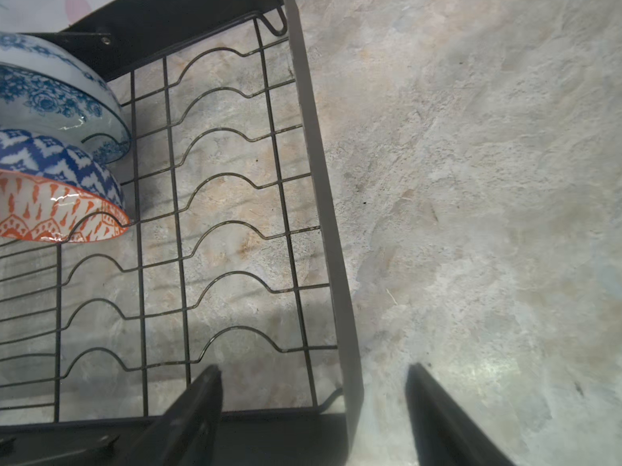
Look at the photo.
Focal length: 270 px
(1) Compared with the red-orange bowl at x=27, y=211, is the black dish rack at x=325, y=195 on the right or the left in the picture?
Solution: right
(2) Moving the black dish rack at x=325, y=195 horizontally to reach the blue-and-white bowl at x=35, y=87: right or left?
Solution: left
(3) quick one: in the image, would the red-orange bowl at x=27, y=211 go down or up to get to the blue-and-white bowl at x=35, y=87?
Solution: up
